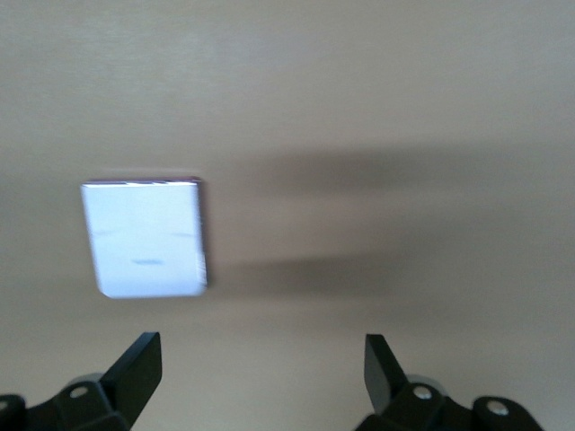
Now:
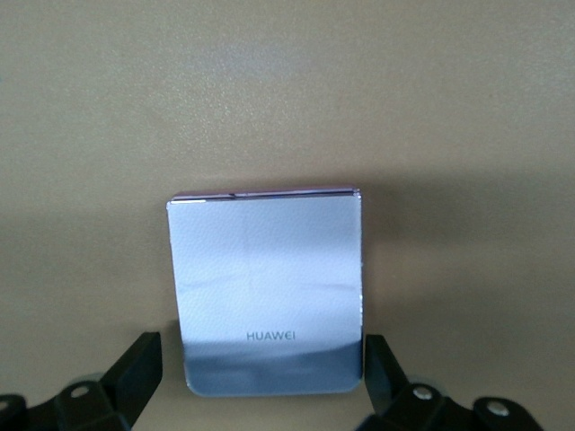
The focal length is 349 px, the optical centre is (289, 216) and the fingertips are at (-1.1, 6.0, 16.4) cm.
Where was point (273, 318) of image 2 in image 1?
[149, 252]
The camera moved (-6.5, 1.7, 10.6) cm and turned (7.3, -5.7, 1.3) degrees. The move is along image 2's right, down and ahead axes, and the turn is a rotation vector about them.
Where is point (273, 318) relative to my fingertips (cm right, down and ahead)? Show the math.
Match in image 1: (149, 252)
Lens distortion: small
With the camera's turn undone = (149, 252) rotated by (-7.3, 5.7, -1.3) degrees = (187, 299)
Parallax in x = 187 − 273 = -86 px
Pixels from centre = 187 − 289 = -102 px
Depth = (focal length × move right − pixels from centre × move ahead) / parallax = (349 × (-6.5) − (-102) × 10.6) / (-86) = (-2268.5 − (-1081.2)) / (-86) = -1187.3 / (-86) = 13.8 cm
Right of the camera = (x − centre x) × depth / focal length = (273 − 289) × 13.8 / 349 = -0.6 cm
Down from the camera = (y − centre y) × depth / focal length = (318 − 216) × 13.8 / 349 = 4.0 cm
Offset = (right, down, depth) − fingertips = (-0.6, 4.0, 13.8) − (-1.1, 6.0, 16.4) = (0.5, -2.0, -2.6) cm
Between the fingers? no
